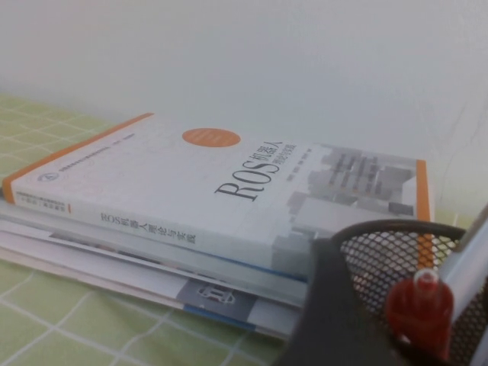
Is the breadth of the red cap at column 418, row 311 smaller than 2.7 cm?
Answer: Yes.
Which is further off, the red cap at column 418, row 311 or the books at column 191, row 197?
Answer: The books is the farther one.
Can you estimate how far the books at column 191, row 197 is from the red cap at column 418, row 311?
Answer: It's about 196 mm.
